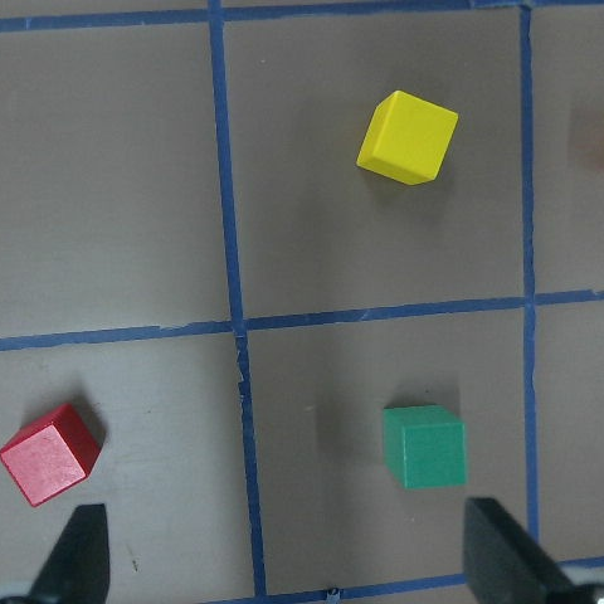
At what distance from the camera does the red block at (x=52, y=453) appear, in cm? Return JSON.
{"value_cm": 41.8}

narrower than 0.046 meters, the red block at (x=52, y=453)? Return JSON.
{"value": false}

